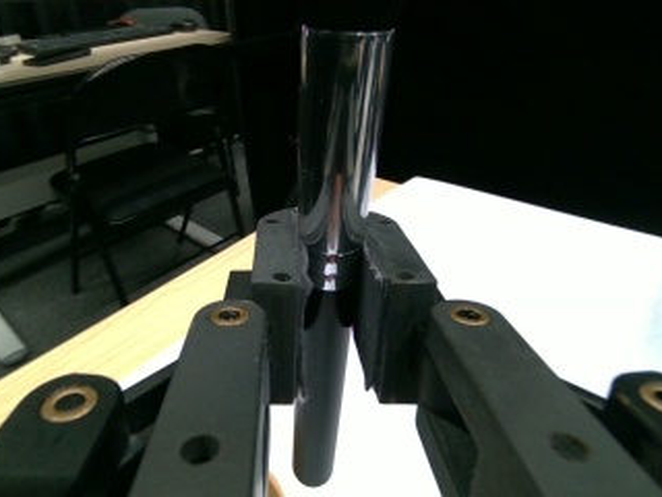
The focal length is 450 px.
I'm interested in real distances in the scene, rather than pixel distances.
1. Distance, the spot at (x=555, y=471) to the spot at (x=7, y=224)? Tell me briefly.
Somewhere around 213.9 cm.
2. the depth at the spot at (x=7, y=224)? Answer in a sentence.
I'd say 171.2 cm.
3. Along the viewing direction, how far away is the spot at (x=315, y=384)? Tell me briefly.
Looks like 10.7 cm.
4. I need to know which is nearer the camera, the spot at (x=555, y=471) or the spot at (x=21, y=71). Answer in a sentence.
The spot at (x=555, y=471) is in front.
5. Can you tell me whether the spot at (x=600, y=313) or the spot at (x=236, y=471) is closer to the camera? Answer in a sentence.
The spot at (x=236, y=471) is in front.
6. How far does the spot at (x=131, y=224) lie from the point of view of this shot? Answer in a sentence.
It's roughly 107.7 cm from the lens.
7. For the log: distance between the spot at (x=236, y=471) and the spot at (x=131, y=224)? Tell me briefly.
114.4 cm
